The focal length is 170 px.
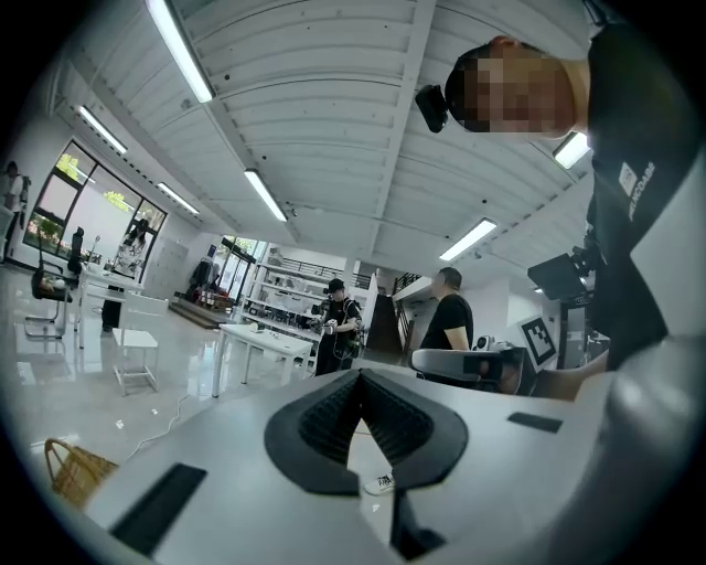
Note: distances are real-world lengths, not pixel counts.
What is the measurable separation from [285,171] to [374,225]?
1.612 m

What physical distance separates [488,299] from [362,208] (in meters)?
3.576

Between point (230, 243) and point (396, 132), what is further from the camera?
point (230, 243)

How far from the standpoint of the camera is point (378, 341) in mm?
5401

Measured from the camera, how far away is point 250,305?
11.335 feet

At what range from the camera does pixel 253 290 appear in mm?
3499

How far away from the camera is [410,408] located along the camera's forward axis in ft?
0.219

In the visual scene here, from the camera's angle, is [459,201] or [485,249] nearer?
[459,201]

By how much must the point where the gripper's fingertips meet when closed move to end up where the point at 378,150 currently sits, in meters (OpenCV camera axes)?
(0.242, -1.491, 1.389)

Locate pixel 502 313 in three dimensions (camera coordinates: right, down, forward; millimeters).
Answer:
(3220, 651, 2934)

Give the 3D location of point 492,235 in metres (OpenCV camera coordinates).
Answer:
(2.222, -0.794, 2.205)

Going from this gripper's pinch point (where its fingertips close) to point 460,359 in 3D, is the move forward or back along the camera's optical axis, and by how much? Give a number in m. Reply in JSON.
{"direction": "forward", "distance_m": 0.049}

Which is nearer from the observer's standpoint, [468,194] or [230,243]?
[468,194]

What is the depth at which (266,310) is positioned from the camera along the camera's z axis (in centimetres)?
361.9

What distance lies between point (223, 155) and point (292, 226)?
2.021 metres

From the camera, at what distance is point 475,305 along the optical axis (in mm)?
3715

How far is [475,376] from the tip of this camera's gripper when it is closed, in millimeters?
135

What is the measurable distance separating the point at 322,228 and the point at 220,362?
298.5 cm

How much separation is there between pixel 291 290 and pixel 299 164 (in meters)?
2.307

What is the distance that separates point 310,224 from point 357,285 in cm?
271.9

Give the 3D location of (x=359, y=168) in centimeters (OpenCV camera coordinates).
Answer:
(4.2, -142.0, 179.5)

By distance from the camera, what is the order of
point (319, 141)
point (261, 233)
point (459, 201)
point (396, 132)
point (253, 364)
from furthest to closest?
point (261, 233)
point (253, 364)
point (459, 201)
point (319, 141)
point (396, 132)

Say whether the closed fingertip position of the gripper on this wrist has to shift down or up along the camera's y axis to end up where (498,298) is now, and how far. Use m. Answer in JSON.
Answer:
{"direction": "down", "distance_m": 0.271}

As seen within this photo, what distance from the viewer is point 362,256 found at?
3988 millimetres

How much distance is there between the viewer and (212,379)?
1.406 meters

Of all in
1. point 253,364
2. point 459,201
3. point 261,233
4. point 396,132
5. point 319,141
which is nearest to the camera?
point 396,132

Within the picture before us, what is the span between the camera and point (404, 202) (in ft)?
7.126
